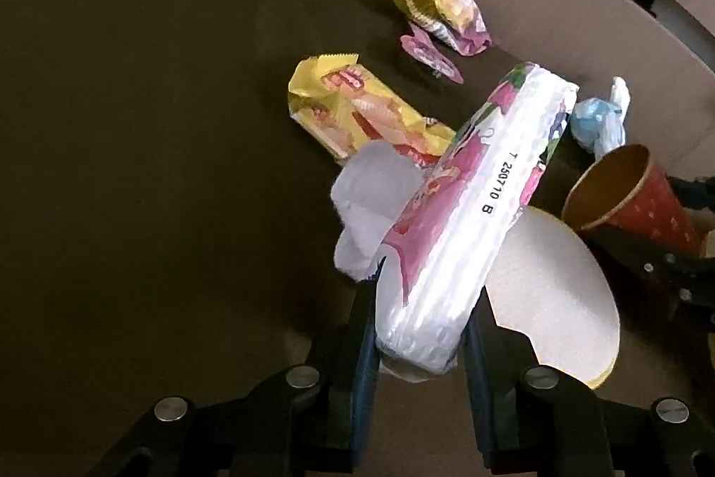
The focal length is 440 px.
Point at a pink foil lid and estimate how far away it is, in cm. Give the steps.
Pixel: (433, 55)
Edge pixels: (405, 34), (463, 80)
Size in the image = sqrt((463 - 405)**2 + (80 - 34)**2) = 74 px
Actual size ~ 5.2 cm
Distance = focal length * actual size / size in the image = 440 * 5.2 / 74 = 30.9 cm
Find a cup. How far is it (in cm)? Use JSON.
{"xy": [631, 197], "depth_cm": 22.6}
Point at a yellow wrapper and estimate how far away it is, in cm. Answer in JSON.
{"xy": [348, 119], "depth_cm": 20.6}
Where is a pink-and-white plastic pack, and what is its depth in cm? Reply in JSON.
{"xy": [475, 197], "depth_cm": 11.7}
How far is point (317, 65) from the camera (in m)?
0.217
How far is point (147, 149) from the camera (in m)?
0.163
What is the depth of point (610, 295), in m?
0.229
